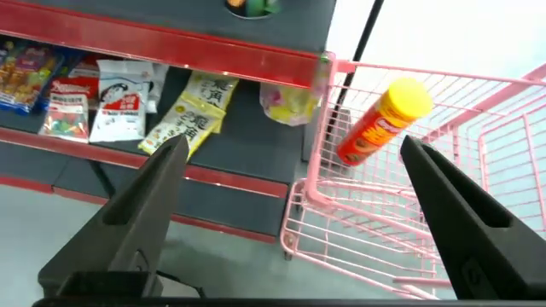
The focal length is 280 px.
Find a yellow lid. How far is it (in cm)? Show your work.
Location: (410, 98)
Endpoints: (397, 80), (420, 116)
Span in the image = √((420 - 397)² + (116 - 80)²) = 43 px
Actual span ≈ 6.2 cm
Depth = focal length · actual span / span in the image = 280 · 6.2 / 43 = 40.4 cm
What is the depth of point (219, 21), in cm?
29.3
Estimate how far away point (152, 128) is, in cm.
70.2
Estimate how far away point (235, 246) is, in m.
1.07
